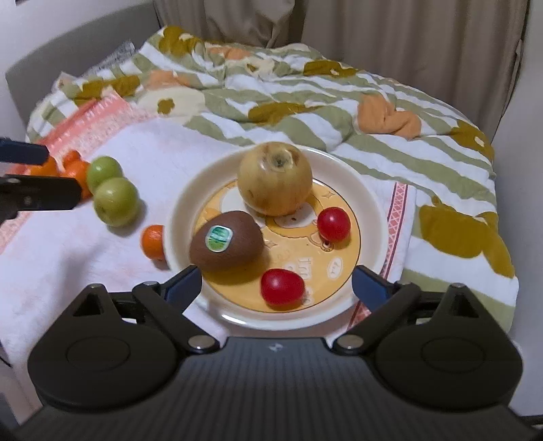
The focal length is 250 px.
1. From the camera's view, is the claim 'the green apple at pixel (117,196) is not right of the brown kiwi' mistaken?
No.
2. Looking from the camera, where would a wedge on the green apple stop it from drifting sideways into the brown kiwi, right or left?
Right.
